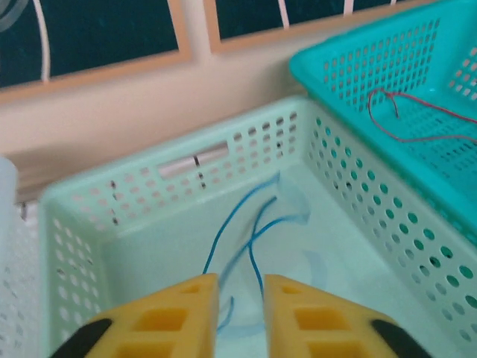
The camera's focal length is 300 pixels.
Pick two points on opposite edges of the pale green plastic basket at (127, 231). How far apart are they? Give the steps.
Actual size ≈ 28.2 cm
Edge pixels: (39, 225), (451, 227)
Apparent size = √((451 − 39)² + (227 − 225)²) = 412 px
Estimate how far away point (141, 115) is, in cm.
33.0
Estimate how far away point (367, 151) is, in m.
0.229
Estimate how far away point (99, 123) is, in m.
0.323
